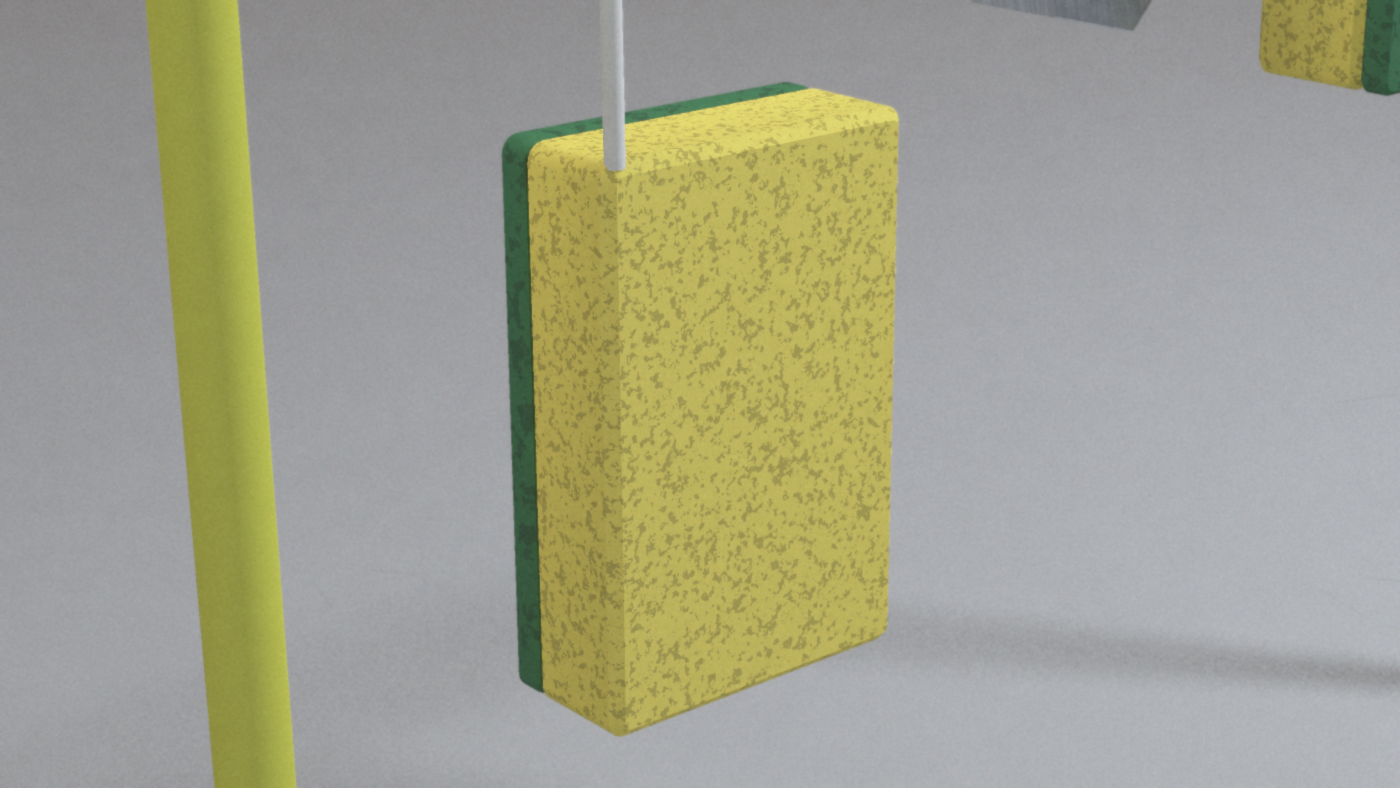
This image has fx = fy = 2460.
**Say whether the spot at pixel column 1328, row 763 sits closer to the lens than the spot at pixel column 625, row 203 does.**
nope

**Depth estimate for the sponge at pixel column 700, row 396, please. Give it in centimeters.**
39.6

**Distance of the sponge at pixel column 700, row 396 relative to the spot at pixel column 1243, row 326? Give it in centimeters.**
74.0

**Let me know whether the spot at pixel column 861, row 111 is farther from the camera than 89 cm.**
nope

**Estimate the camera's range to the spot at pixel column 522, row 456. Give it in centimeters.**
40.6

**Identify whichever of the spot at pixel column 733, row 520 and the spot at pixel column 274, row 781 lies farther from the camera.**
spot at pixel column 733, row 520

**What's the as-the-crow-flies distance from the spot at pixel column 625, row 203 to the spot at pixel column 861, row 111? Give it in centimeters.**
5.2

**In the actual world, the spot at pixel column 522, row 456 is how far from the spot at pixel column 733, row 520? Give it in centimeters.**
3.6

